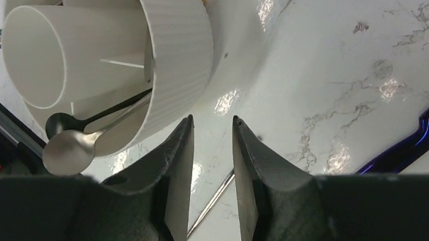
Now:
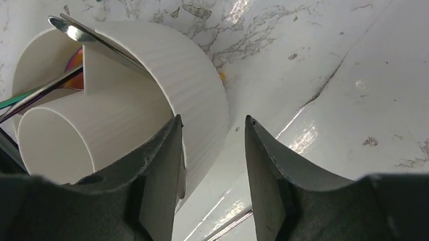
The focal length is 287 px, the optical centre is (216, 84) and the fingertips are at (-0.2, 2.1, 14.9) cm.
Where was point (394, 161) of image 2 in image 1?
[391, 42]
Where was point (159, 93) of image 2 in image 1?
[140, 15]
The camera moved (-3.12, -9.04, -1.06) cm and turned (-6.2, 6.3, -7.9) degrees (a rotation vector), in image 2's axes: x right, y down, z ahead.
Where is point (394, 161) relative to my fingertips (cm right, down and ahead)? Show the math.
In image 1: (391, 42)
Lens distortion: small
With the camera's turn undone = (391, 42) rotated by (6.2, -6.3, 7.9) degrees = (359, 35)
Disparity in y = 35 - 161 = -126 px
Pixels from centre = 35 - 84 = -49 px
Depth = (focal length * move down - pixels from centre * move ahead) / disparity = (287 * (-9.04) - (-49) * (-1.06)) / (-126) = (-2594.48 - 51.94) / (-126) = -2646.42 / (-126) = 21.0 cm
Right of the camera ≈ 13.2 cm
Down from the camera ≈ 5.7 cm
Offset = (right, down, depth) - fingertips = (13.2, 5.7, 21.0) - (-0.2, 2.1, 14.9) = (13.4, 3.6, 6.1) cm
Between the fingers? no
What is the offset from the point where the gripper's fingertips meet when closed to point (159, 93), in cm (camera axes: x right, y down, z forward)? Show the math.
In image 1: (140, 15)
Lens distortion: small
With the camera's turn undone = (140, 15) rotated by (6.2, -6.3, 7.9) degrees = (115, -35)
Disparity in y = -35 - 93 = -128 px
Pixels from centre = -35 - 84 = -119 px
Depth = (focal length * move down - pixels from centre * move ahead) / disparity = (287 * (-9.04) - (-119) * (-1.06)) / (-128) = (-2594.48 - 126.14) / (-128) = -2720.62 / (-128) = 21.3 cm
Right of the camera = (x - centre x) * depth / focal length = (159 - 216) * 21.3 / 287 = -4.2 cm
Down from the camera = (y - centre y) * depth / focal length = (93 - 84) * 21.3 / 287 = 0.7 cm
Offset = (right, down, depth) - fingertips = (-4.2, 0.7, 21.3) - (-0.2, 2.1, 14.9) = (-4.0, -1.4, 6.4) cm
Between the fingers? no
